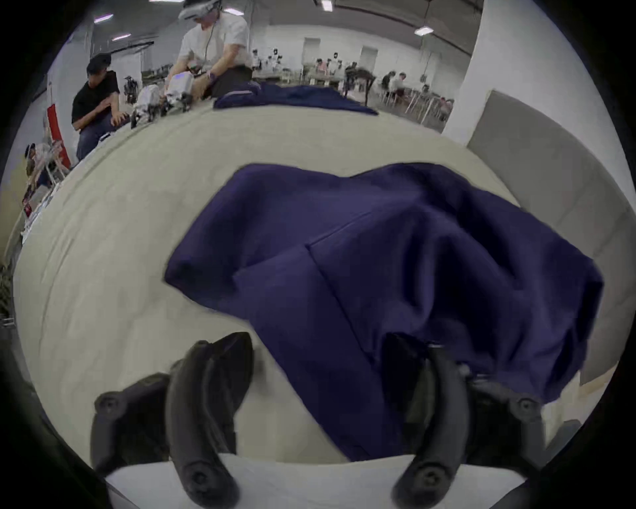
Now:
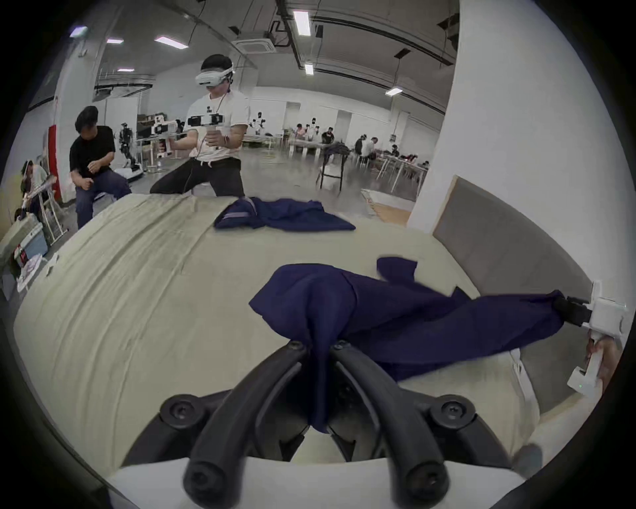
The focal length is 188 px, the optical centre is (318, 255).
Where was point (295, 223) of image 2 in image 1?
[306, 101]
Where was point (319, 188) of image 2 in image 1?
hidden
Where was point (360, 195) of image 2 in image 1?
hidden
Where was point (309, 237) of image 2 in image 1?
[322, 110]
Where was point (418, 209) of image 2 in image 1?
[449, 129]
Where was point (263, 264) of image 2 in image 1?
[261, 120]
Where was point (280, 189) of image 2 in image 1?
hidden
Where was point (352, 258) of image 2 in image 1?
[374, 128]
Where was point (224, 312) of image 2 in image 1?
[199, 151]
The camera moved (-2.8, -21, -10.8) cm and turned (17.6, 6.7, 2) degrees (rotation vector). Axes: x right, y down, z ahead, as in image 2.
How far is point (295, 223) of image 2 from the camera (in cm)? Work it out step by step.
Same point in image 1: (306, 101)
Lens distortion: too large to triangulate
Depth by eye ≈ 70.3 cm
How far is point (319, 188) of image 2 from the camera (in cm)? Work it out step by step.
Same point in image 1: hidden, so can't triangulate
Depth by eye ≈ 301.3 cm
